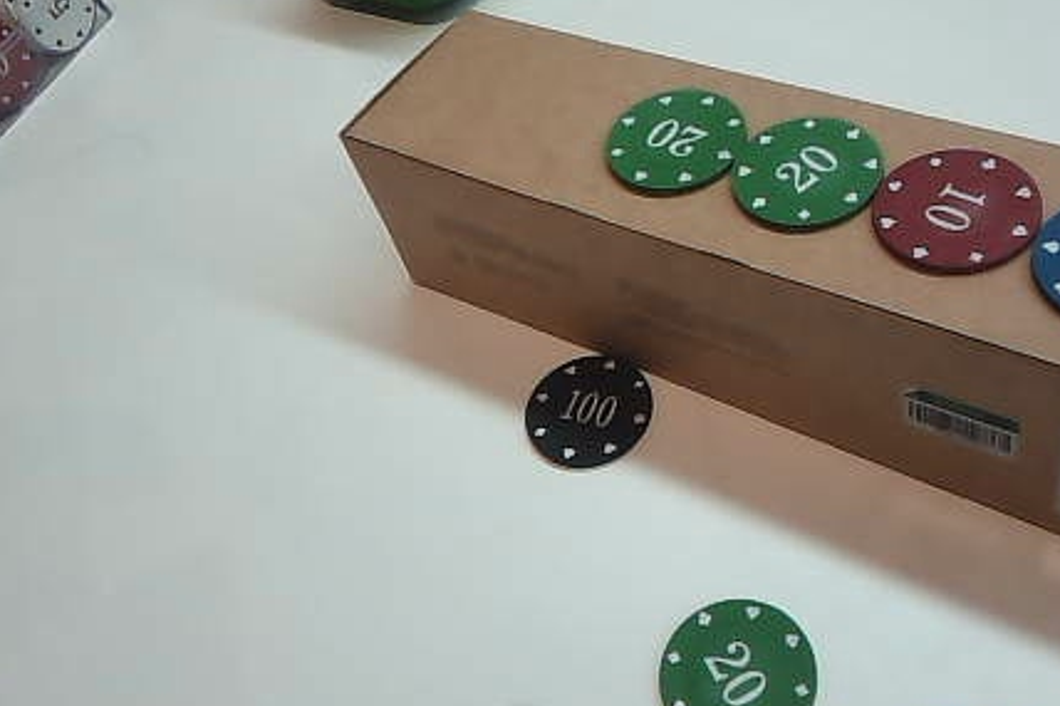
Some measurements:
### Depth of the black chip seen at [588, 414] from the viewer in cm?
about 33.2 centimeters

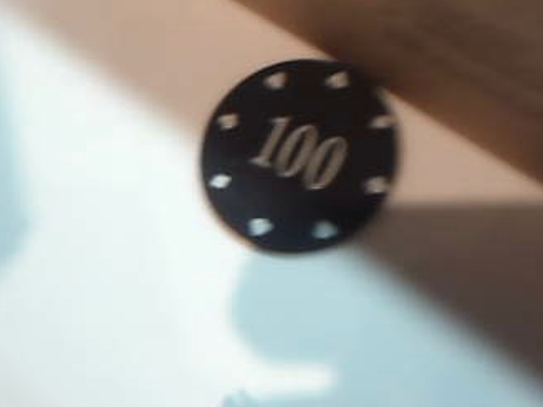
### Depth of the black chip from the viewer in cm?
about 14.3 centimeters

